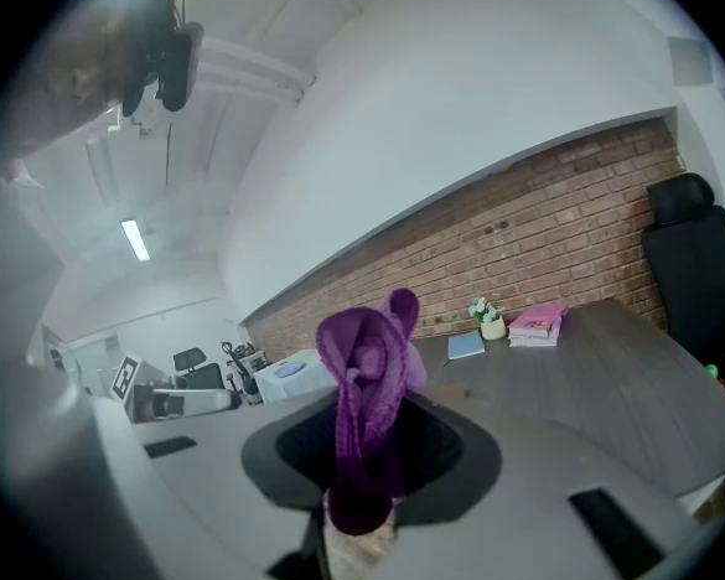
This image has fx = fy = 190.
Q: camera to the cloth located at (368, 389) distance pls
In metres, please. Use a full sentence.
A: The estimated depth of the cloth located at (368, 389) from the camera is 0.086 m.
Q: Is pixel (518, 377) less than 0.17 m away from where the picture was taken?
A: No
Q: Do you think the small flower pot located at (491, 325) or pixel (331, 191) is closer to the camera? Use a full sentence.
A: Checking the small flower pot located at (491, 325) against pixel (331, 191), the one with less depth is the small flower pot located at (491, 325).
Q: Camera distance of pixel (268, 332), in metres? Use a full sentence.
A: Pixel (268, 332) appears at a camera distance of 2.754 m.
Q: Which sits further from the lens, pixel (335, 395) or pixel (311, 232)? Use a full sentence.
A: In this photo, of pixel (311, 232) and pixel (335, 395), the more distant one is pixel (311, 232).
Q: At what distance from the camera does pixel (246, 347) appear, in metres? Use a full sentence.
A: The estimated depth of pixel (246, 347) from the camera is 3.136 m.
